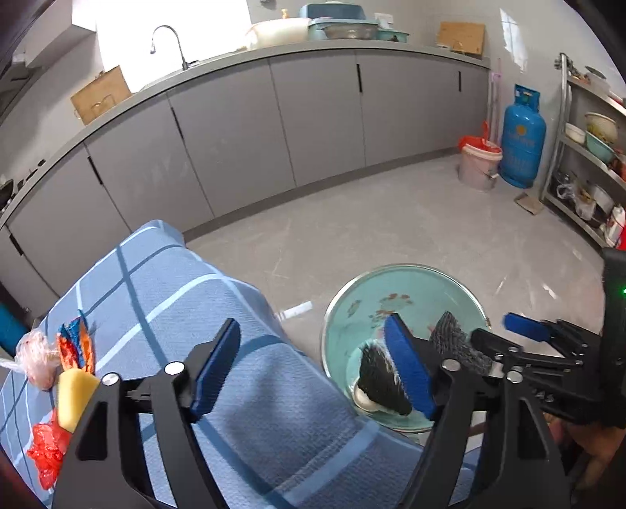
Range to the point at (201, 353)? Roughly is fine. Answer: 8 centimetres
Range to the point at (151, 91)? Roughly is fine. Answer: 60 centimetres
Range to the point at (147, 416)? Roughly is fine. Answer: 13 centimetres
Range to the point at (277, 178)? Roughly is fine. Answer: 110 centimetres
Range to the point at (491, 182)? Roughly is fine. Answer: 103 centimetres
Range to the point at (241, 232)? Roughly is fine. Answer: 111 centimetres
